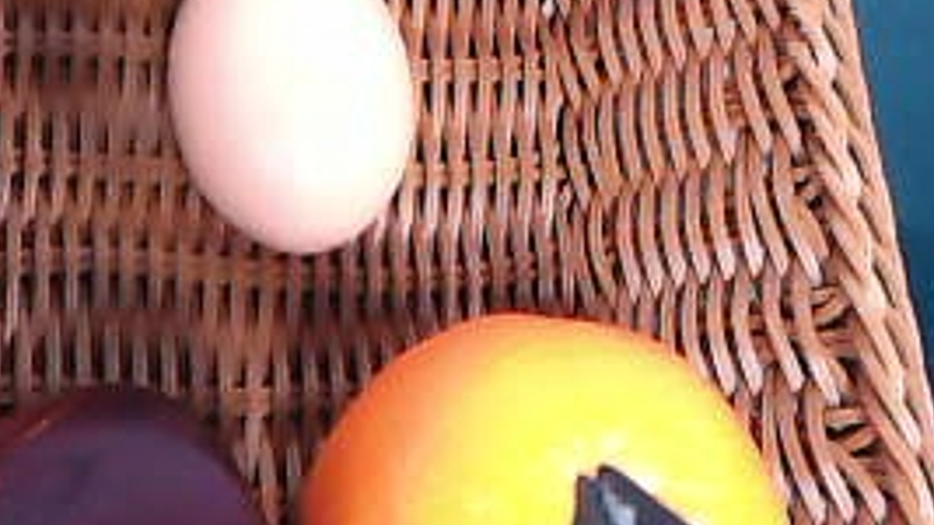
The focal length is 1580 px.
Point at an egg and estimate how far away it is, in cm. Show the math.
Location: (288, 61)
Edges: (178, 131), (403, 56)
Span in the image = √((403 − 178)² + (131 − 56)²) = 237 px
Actual span ≈ 4.2 cm
Depth = focal length × actual span ÷ span in the image = 1580 × 4.2 ÷ 237 = 28.0 cm
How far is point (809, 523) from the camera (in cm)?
27.3
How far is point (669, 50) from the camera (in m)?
0.31
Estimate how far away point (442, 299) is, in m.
0.31
